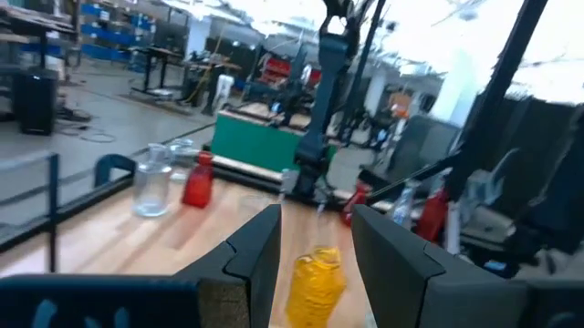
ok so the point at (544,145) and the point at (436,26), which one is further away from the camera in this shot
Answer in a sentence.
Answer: The point at (436,26) is more distant.
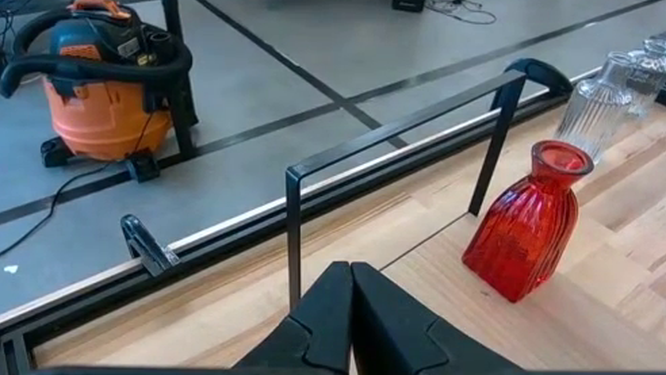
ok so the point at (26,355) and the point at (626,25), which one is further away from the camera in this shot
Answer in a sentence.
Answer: The point at (626,25) is more distant.
